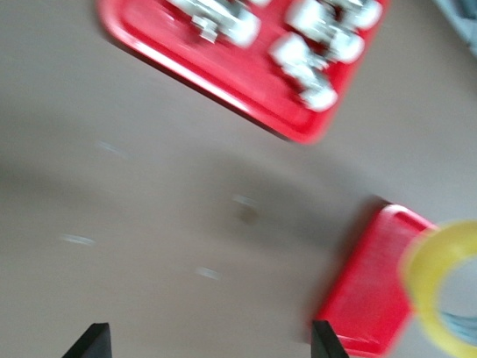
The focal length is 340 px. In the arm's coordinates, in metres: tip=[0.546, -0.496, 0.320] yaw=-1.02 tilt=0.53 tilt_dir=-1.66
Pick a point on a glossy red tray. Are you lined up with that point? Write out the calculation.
Glossy red tray: pixel (242, 77)
Spot straight below the gripper: (118, 161)
Offset right in the picture: about 0.176 m
Offset up in the picture: about 0.096 m
Picture right, in the arm's axes = (cos(yaw), sin(yaw)) = (cos(-1.02), sin(-1.02)) = (0.523, -0.852)
Picture up, in the arm's axes = (-sin(yaw), cos(yaw)) = (0.852, 0.523)
Move = offset right * picture right + offset up * picture up = 0.176 * (0.523, -0.852) + 0.096 * (0.852, 0.523) = (0.174, -0.100) m
Goal = tip + move = (0.546, -0.496) + (0.174, -0.100) = (0.720, -0.596) m
Distance to move = sqrt(0.174^2 + (-0.100)^2) = 0.201 m
Lined up (within 0.02 m)? 0.201 >= 0.02, so no
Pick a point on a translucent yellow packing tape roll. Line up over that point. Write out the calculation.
Translucent yellow packing tape roll: pixel (448, 246)
Spot straight below the gripper: (118, 161)
Offset right in the picture: about 0.285 m
Offset up in the picture: about -0.063 m
Picture right, in the arm's axes = (cos(yaw), sin(yaw)) = (cos(-1.02), sin(-1.02)) = (0.523, -0.852)
Picture up, in the arm's axes = (-sin(yaw), cos(yaw)) = (0.852, 0.523)
Move = offset right * picture right + offset up * picture up = 0.285 * (0.523, -0.852) + (-0.063) * (0.852, 0.523) = (0.095, -0.276) m
Goal = tip + move = (0.546, -0.496) + (0.095, -0.276) = (0.641, -0.772) m
Distance to move = sqrt(0.095^2 + (-0.276)^2) = 0.292 m
Already lined up (within 0.02 m)? 0.292 >= 0.02, so no
